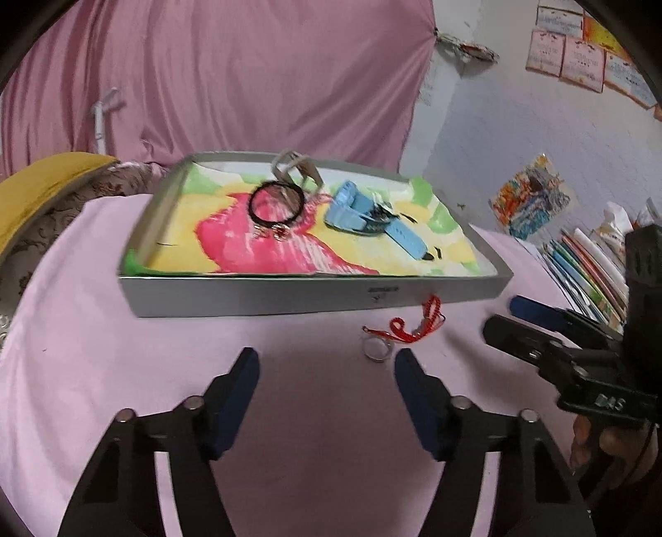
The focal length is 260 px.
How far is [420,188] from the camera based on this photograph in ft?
1.191

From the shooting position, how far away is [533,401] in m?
0.152

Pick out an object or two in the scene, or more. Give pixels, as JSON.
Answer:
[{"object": "blurred ring", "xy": [375, 350]}]

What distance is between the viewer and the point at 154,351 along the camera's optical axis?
11.9 cm

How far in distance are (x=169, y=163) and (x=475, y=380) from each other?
4.285ft

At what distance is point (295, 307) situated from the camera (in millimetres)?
159

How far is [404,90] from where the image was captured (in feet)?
2.980

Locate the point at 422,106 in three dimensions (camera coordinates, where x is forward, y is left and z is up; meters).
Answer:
(1.000, -0.490, 0.941)

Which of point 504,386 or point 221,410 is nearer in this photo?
point 221,410

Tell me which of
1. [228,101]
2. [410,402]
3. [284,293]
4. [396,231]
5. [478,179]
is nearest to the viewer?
[410,402]

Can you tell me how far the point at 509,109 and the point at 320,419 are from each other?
4.255 feet

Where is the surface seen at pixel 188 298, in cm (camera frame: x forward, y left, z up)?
(12.8, 7.8, -0.5)

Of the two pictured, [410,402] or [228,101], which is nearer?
[410,402]

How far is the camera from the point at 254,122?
93.5cm

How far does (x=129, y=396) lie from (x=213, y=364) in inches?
2.14

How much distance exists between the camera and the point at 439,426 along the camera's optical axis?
0.215ft

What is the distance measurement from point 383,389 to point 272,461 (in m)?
0.077

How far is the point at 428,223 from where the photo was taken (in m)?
0.328
